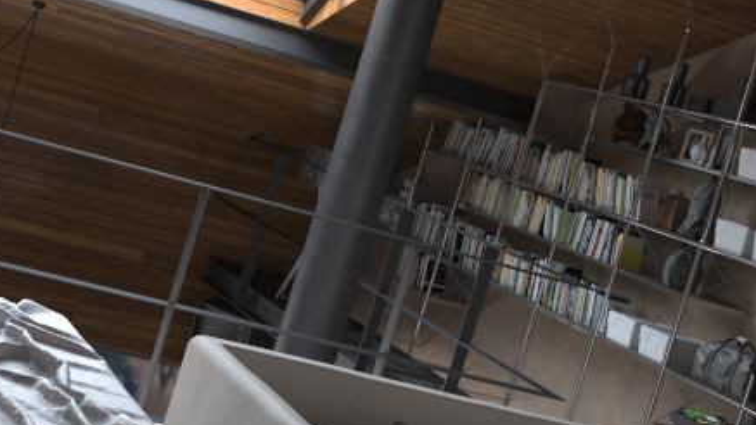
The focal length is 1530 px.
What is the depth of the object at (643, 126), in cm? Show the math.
Edges: (613, 120), (670, 135)
Physical span ≈ 29.8 cm
Apparent span = √((670 - 613)² + (135 - 120)²) = 59 px
Distance from the camera = focal length · physical span / apparent span = 1530 · 29.8 / 59 = 772.8 cm
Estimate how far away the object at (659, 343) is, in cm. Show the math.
Edges: (638, 336), (695, 359)
Physical span ≈ 28.2 cm
Apparent span = √((695 - 638)² + (359 - 336)²) = 61 px
Distance from the camera = focal length · physical span / apparent span = 1530 · 28.2 / 61 = 707.3 cm
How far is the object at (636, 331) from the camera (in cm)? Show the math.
Edges: (605, 327), (665, 346)
Physical span ≈ 29.8 cm
Apparent span = √((665 - 605)² + (346 - 327)²) = 63 px
Distance from the camera = focal length · physical span / apparent span = 1530 · 29.8 / 63 = 723.7 cm
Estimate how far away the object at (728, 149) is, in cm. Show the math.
Edges: (729, 126), (721, 171)
Physical span ≈ 20.8 cm
Apparent span = √((729 - 721)² + (171 - 126)²) = 46 px
Distance from the camera = focal length · physical span / apparent span = 1530 · 20.8 / 46 = 691.8 cm
